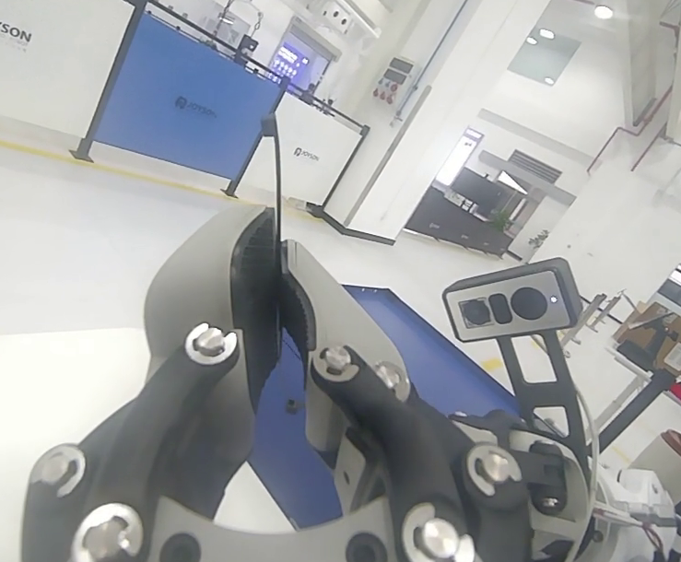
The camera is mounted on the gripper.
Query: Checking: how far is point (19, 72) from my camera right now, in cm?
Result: Approx. 225.2 cm
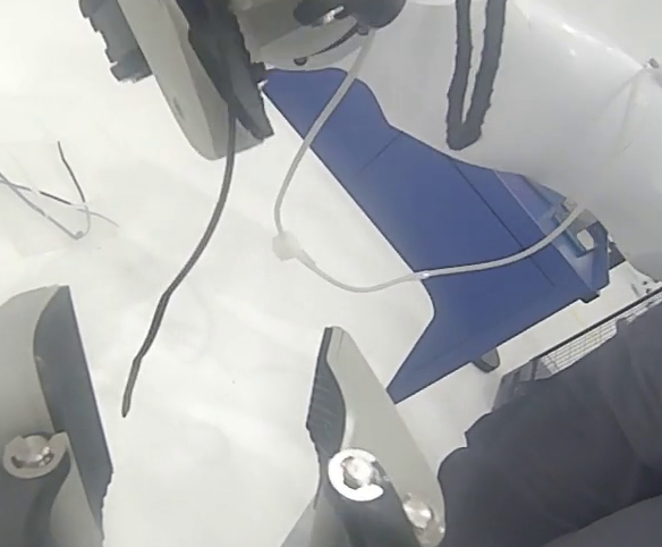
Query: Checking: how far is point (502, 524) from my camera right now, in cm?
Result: Approx. 86.5 cm
